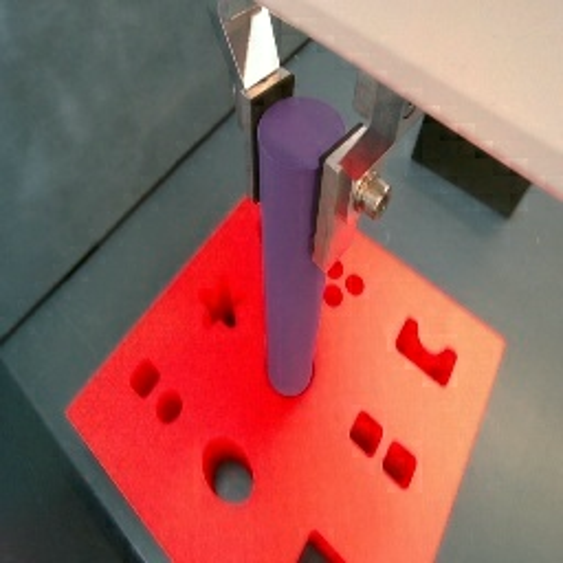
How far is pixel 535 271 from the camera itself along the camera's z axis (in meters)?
0.346

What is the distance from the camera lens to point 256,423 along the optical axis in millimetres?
233

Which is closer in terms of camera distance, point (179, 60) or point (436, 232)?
point (436, 232)

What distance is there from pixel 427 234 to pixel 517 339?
112 mm

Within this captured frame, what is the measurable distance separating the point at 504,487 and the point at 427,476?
0.093 meters

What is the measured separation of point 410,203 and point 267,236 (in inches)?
11.23

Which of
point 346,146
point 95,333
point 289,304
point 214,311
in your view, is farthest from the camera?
point 95,333

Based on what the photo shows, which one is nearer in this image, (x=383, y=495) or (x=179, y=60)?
(x=383, y=495)

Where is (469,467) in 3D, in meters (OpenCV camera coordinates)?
(0.153, 0.108, 0.268)

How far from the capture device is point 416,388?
0.243m

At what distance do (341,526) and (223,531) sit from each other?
7.2cm

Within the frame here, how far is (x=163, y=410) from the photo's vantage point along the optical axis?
24.5 centimetres

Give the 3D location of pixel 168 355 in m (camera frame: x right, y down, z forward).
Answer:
(-0.078, 0.039, 0.253)

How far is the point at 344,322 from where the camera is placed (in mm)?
265

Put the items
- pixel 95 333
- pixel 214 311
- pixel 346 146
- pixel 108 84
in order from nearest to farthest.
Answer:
pixel 346 146 → pixel 214 311 → pixel 95 333 → pixel 108 84

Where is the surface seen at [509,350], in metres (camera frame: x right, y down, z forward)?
(0.213, 0.045, 0.309)

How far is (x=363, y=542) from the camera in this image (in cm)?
20.4

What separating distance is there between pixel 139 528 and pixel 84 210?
0.760 feet

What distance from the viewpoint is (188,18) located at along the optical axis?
0.398 m

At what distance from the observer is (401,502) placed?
0.213m

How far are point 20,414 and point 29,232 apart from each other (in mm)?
128

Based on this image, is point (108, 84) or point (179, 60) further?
point (179, 60)

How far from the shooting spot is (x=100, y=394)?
240mm
